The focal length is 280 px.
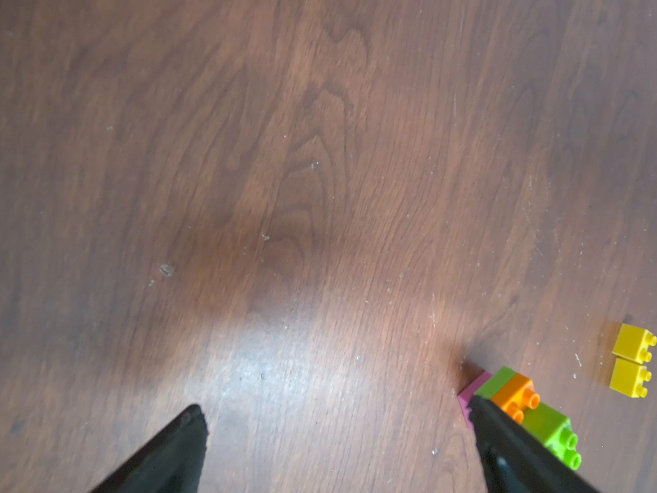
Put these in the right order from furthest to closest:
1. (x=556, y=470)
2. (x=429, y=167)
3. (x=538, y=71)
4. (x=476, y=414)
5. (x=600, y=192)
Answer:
(x=600, y=192) > (x=538, y=71) > (x=429, y=167) > (x=476, y=414) > (x=556, y=470)

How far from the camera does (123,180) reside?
12.0 cm

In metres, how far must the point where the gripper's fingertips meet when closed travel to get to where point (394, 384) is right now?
0.096

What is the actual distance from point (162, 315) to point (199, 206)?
0.162 ft

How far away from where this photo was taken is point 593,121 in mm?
221

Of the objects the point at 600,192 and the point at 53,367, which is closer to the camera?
the point at 53,367

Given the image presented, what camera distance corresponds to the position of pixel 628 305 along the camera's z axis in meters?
0.267

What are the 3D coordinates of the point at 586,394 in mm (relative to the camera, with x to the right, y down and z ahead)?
(256, 137, 257)

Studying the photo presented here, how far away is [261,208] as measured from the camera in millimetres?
139

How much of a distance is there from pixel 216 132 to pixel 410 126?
107mm

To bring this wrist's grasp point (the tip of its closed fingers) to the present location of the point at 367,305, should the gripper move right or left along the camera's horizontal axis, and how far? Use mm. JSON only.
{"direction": "right", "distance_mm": 19}

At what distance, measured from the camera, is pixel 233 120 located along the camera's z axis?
0.131 meters

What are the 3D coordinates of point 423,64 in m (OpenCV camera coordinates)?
(0.056, -0.100, 0.162)

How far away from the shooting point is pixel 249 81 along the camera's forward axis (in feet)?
0.434

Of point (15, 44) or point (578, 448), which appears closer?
point (15, 44)

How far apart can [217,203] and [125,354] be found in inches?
2.91

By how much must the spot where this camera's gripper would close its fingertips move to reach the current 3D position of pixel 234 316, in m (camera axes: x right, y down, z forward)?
(-0.051, -0.020, 0.045)

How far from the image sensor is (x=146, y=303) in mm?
126

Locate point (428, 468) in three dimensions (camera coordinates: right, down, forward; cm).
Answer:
(7.3, 15.1, 19.4)

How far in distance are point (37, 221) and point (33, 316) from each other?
0.115 ft

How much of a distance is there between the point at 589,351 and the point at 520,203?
0.571 feet

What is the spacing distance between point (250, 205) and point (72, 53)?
0.081 m

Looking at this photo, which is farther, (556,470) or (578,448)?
(578,448)

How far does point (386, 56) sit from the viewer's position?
6.06 inches

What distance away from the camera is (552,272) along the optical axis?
0.220 m

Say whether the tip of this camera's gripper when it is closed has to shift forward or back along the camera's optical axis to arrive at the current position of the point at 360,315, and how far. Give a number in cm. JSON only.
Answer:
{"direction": "forward", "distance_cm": 6.9}

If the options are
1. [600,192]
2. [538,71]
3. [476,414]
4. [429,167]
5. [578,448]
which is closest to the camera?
[476,414]
